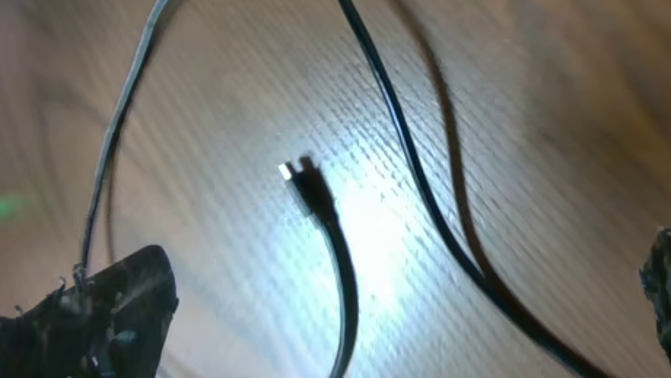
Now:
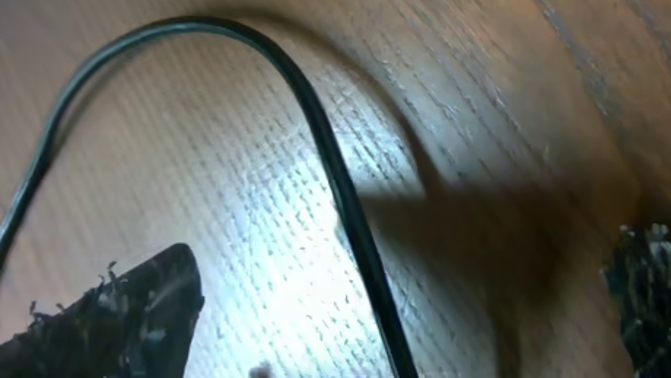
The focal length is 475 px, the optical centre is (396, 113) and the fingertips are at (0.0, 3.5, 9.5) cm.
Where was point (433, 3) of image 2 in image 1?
out of view
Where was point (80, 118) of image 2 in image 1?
[170, 26]
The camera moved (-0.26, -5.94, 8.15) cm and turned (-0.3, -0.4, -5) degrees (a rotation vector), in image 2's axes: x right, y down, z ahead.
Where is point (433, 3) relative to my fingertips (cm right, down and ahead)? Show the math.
In image 1: out of view, so can't triangulate
Estimated depth ~ 11.1 cm
Right of the camera = (x - centre x) * depth / focal length = (433 - 396) * 11.1 / 475 = 0.9 cm
Down from the camera = (y - centre y) * depth / focal length = (3 - 113) * 11.1 / 475 = -2.6 cm
Offset = (right, down, depth) - fingertips = (0.9, -2.6, 11.1) - (0.0, 3.5, 9.5) = (0.9, -6.1, 1.6) cm
Would the fingertips close on that exact spot? no
